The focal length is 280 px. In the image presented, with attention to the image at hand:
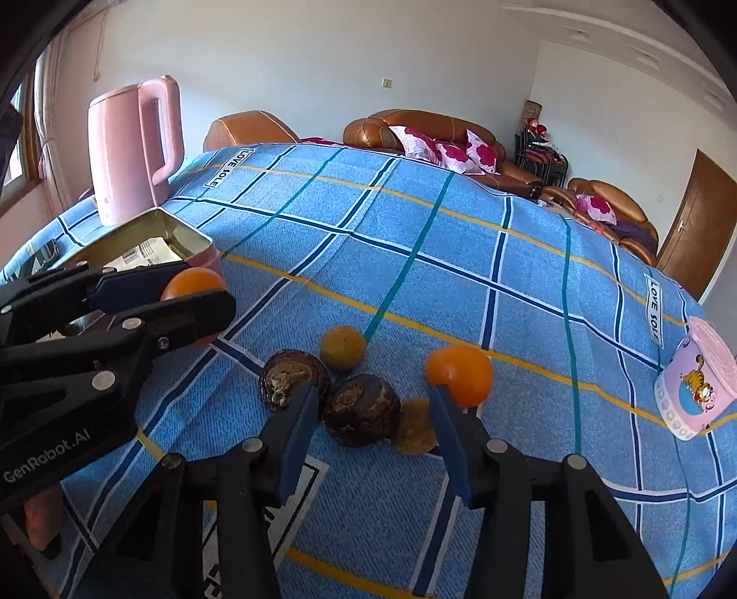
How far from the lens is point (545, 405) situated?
6.02 inches

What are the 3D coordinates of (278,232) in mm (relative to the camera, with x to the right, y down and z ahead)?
(-93, -84, 262)

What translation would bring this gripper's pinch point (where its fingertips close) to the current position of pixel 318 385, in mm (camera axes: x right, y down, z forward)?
(-27, -3, 6)

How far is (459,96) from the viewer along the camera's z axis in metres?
2.36

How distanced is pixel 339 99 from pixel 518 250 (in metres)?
2.49

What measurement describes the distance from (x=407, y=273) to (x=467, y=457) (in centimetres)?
18.1

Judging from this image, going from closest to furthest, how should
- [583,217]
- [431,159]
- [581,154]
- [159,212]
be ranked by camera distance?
1. [159,212]
2. [431,159]
3. [583,217]
4. [581,154]

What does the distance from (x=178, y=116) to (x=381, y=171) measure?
0.30 metres

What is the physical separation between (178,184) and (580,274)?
1.945 ft

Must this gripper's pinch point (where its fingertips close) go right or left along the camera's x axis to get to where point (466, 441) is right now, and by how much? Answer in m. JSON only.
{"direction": "right", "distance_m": 0.027}

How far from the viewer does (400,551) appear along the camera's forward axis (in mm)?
92

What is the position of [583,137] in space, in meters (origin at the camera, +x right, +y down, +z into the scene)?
(2.835, -2.405, 2.385)

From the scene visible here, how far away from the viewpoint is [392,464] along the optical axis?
12.5cm

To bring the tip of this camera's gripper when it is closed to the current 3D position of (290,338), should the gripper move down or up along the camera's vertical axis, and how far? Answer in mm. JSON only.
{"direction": "up", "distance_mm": 23}

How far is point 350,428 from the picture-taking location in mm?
116

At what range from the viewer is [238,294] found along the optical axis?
0.20 metres

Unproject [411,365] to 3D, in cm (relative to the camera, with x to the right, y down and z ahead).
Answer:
(2.4, 3.0, 17.2)

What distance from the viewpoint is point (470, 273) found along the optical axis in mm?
241

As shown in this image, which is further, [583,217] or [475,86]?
[475,86]

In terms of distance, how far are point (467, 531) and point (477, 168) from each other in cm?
274.8

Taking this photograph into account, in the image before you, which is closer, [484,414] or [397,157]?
[484,414]

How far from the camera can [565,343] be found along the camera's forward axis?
195 millimetres

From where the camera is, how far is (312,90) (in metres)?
1.73

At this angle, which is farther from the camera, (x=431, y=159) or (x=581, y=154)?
(x=581, y=154)

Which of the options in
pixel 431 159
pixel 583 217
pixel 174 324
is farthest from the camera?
pixel 583 217

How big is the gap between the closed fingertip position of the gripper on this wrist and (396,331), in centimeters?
6.9

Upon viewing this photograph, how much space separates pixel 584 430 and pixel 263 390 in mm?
199
